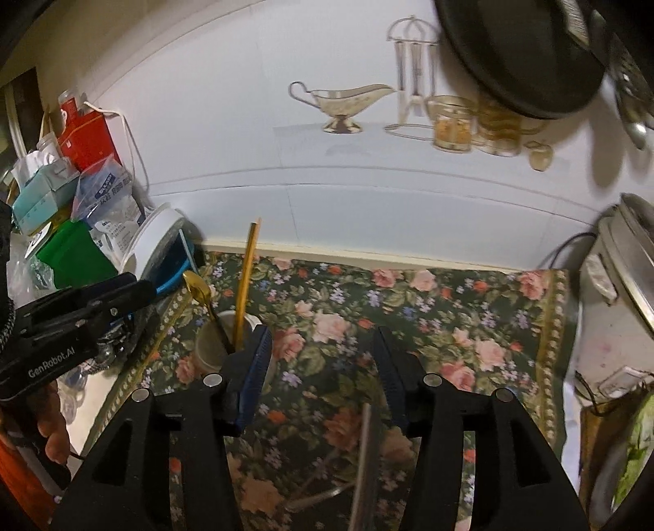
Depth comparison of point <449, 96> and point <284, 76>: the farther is point <284, 76>.
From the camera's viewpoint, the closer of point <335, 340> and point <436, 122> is point <436, 122>.
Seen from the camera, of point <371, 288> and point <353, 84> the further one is point <371, 288>.
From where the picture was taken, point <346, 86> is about 24.8 centimetres away.
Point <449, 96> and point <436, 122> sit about 4.0 centimetres from each other.
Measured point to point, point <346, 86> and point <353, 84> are 1.0 centimetres apart.
